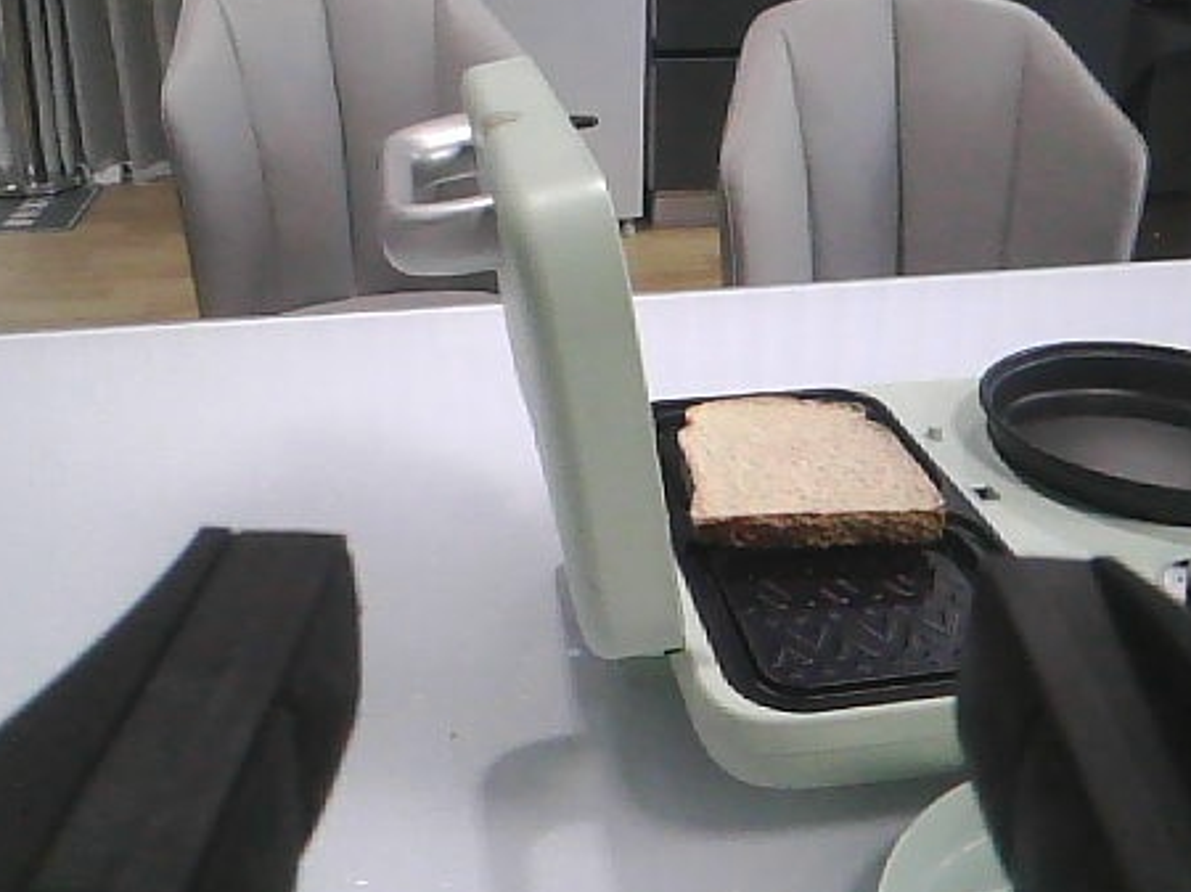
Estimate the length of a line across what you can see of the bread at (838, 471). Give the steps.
Actual size ~ 10.2 cm
Endpoints: (689, 471), (925, 471)
Size in pixels = 925 - 689 = 236 px
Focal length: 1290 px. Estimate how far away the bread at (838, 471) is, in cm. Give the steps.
Distance from the camera = focal length * actual size / size in pixels = 1290 * 10.2 / 236 = 55.8 cm
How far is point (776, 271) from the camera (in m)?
1.406
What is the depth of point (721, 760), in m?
0.445
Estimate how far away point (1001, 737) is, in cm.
10.1
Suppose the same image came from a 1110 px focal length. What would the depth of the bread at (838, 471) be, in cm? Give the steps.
Distance from the camera = focal length * actual size / size in pixels = 1110 * 10.2 / 236 = 48.0 cm
